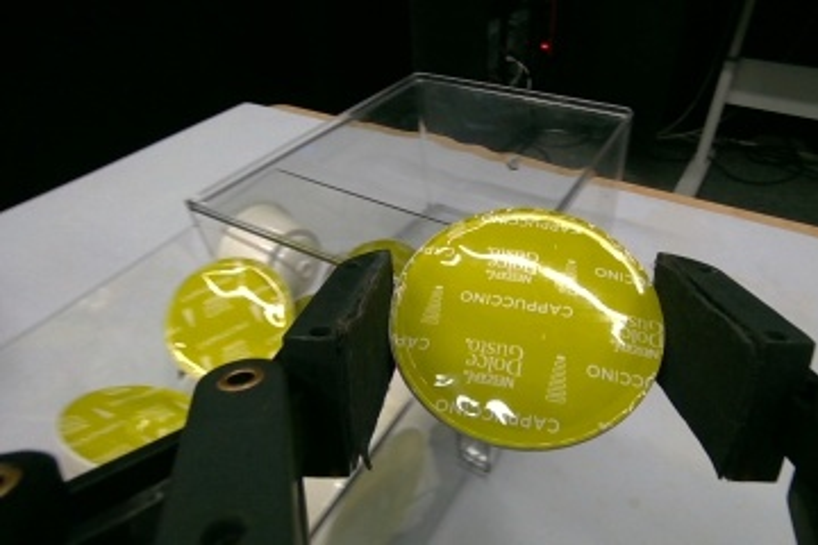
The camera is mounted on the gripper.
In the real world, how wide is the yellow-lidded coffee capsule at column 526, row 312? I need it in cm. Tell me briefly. The true width of the yellow-lidded coffee capsule at column 526, row 312 is 5.1 cm.
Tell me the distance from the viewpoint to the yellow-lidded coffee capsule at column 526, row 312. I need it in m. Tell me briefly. The yellow-lidded coffee capsule at column 526, row 312 appears at a camera distance of 0.093 m.
